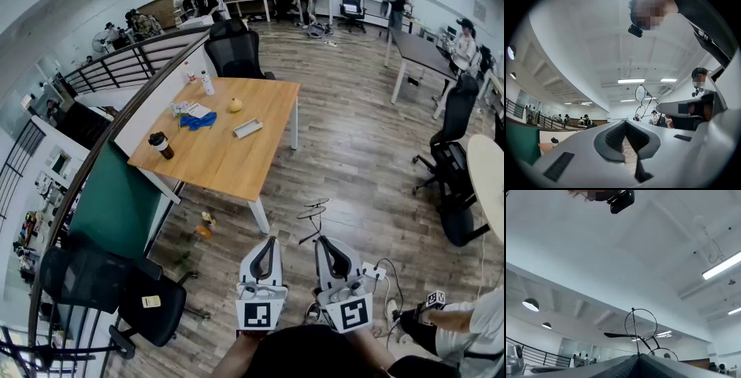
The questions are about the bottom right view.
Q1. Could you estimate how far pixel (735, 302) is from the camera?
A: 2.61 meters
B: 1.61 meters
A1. A

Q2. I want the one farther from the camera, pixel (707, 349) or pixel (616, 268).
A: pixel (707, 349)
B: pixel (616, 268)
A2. A

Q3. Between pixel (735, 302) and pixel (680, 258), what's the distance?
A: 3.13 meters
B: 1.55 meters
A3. A

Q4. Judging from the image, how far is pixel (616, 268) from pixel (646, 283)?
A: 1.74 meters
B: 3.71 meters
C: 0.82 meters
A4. C

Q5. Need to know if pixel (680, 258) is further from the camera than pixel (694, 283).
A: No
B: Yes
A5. A

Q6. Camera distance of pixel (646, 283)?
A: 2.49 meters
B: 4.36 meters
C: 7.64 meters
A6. A

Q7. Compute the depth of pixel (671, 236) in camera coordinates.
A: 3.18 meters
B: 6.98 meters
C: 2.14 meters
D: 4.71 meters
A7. C

